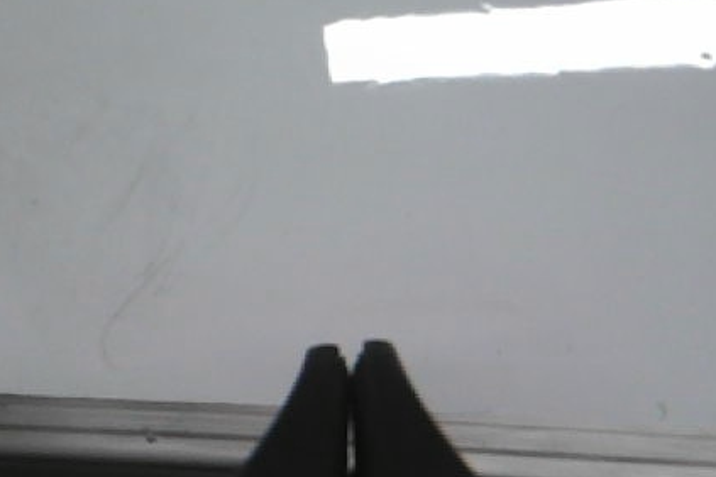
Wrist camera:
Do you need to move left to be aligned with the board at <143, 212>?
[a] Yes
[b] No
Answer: a
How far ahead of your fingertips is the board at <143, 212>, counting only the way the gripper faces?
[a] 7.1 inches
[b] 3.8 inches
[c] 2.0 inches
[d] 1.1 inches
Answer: a
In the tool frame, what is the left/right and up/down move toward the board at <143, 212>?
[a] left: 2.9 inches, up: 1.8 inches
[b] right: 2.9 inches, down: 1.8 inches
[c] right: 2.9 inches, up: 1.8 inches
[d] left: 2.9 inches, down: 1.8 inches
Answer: d
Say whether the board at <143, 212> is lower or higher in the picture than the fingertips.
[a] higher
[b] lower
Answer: a
